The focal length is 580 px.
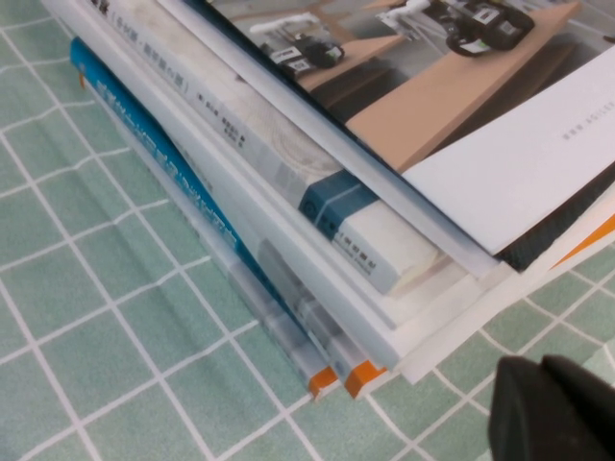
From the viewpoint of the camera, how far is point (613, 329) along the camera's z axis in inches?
12.15

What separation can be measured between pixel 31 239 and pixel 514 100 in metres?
0.239

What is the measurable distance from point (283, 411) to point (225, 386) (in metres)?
0.029

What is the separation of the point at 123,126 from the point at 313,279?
16.9 cm

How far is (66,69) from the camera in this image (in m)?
0.364

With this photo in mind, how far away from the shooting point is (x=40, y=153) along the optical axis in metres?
0.324

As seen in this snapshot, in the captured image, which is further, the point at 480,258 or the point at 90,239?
the point at 90,239

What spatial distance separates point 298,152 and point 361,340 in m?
0.077

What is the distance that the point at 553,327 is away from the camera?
30.4 cm

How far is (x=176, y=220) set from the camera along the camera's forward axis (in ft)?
1.021

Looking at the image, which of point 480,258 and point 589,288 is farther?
point 589,288

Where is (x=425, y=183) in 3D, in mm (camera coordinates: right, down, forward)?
(47, -20, 218)

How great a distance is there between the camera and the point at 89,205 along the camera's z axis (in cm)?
30.9

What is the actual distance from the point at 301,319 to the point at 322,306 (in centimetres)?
1.6

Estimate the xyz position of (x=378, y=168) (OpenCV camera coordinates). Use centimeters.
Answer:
(3.0, -2.7, 22.6)

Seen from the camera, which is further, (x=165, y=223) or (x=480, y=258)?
(x=165, y=223)

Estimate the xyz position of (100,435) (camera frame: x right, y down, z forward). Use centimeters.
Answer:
(-8.3, 8.3, 24.3)

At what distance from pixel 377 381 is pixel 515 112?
0.129 meters

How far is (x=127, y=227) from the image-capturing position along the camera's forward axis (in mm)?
304

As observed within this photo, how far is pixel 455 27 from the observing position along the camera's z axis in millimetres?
284

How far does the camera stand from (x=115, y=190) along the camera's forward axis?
316mm
